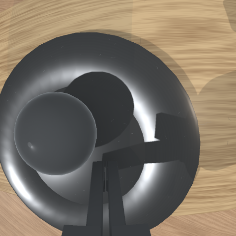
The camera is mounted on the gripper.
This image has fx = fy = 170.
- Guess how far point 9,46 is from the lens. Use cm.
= 16.2
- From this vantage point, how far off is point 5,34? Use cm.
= 16.1
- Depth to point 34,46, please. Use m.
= 0.156
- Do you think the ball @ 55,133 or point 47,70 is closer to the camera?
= ball @ 55,133
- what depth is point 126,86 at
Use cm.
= 13.9
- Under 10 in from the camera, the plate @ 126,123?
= Yes.
